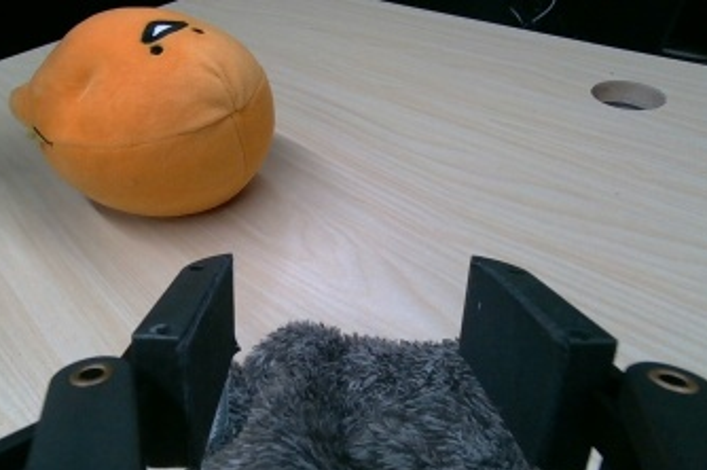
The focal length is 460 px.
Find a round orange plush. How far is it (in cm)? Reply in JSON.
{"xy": [144, 100], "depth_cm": 21.8}
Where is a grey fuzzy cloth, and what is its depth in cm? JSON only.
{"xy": [363, 426], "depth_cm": 14.4}
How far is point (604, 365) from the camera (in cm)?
6.9
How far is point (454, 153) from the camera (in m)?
0.31
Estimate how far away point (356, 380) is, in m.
0.17
